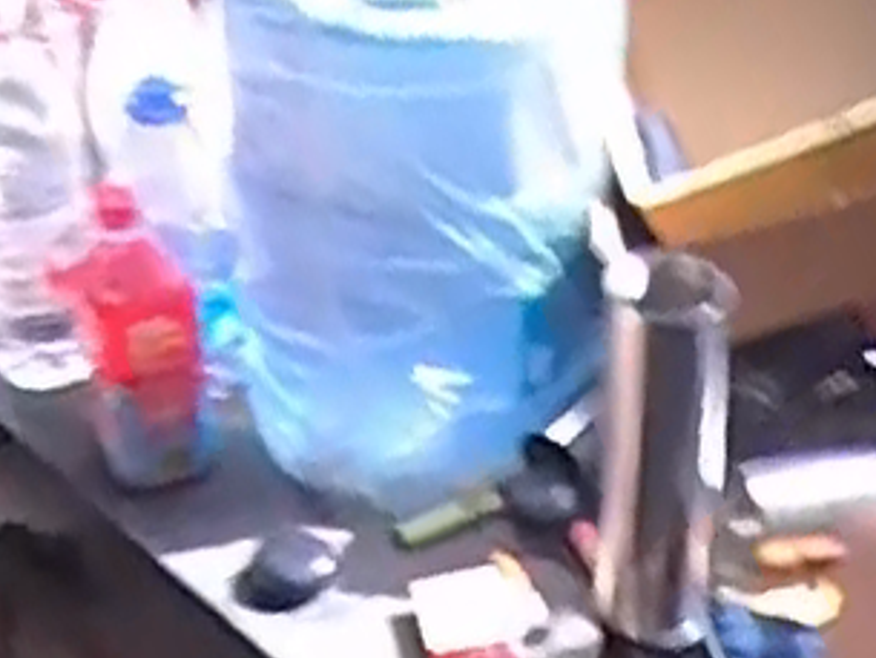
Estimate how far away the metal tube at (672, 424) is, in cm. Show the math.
Edges: (672, 251), (653, 648)
True size ≈ 22.8 cm
Size in pixels = √((672 - 653)² + (648 - 251)²) = 397 px
Focal length ≈ 1780 px
Depth = focal length · true size / size in pixels = 1780 · 22.8 / 397 = 102.2 cm
